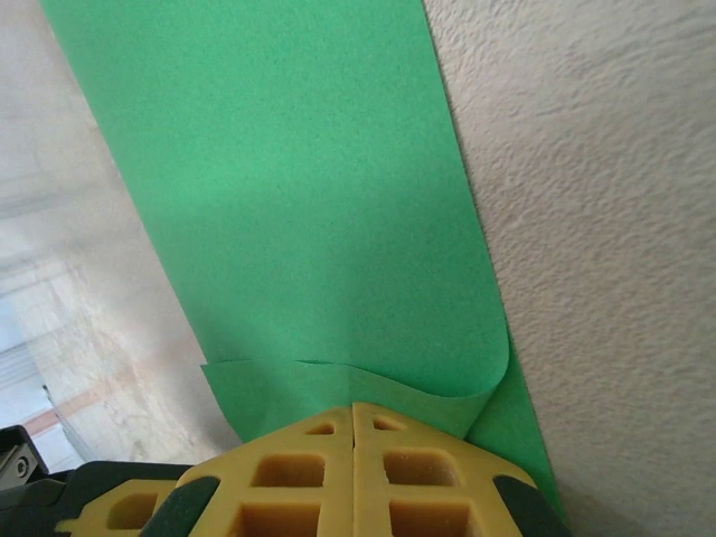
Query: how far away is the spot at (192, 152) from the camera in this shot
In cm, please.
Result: Its depth is about 10.0cm.
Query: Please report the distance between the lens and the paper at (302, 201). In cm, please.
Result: Maybe 8.1cm.
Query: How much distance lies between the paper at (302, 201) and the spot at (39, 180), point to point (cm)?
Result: That's roughly 18.8cm.
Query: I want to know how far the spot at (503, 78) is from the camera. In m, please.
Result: It's roughly 0.049m from the lens.
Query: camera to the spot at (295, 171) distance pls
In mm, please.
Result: Somewhere near 79mm.
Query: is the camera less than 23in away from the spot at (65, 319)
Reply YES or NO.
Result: YES
